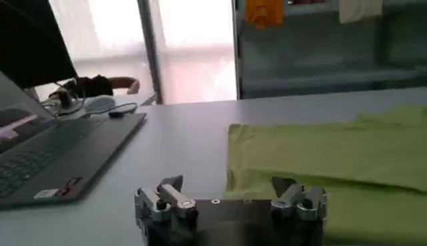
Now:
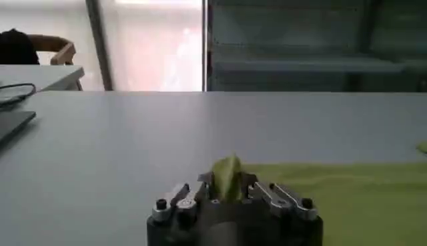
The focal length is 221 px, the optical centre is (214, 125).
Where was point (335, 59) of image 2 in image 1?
[350, 73]
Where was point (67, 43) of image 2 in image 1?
[134, 80]
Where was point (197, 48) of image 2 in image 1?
[232, 75]
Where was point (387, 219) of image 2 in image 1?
[319, 140]
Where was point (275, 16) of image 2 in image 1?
[295, 43]
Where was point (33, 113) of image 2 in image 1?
[144, 114]
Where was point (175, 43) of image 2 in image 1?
[214, 73]
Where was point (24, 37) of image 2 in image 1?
[106, 80]
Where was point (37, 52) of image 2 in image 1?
[114, 89]
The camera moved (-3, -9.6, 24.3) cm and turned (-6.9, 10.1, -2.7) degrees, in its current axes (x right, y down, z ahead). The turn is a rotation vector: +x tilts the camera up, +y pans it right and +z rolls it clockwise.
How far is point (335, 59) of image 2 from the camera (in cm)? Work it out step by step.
In image 1: (350, 73)
Lens distortion: small
Corrected for the turn = (350, 73) rotated by (6.9, -10.1, 2.7) degrees = (307, 55)
Shift in x = 307 - 335 = -28 px
Pixels from centre = 307 - 214 = 93 px
Depth = (focal length * move right - pixels from centre * move ahead) / shift = (221 * (-3) - 93 * 24.3) / (-28) = (-663 - 2259.9) / (-28) = -2922.9 / (-28) = 104.4 cm
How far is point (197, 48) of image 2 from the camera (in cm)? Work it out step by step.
In image 1: (232, 75)
Lens distortion: small
Corrected for the turn = (232, 75) rotated by (6.9, -10.1, 2.7) degrees = (196, 46)
Shift in y = 46 - 48 = -2 px, too small to triangulate
Depth ≈ 147.7 cm
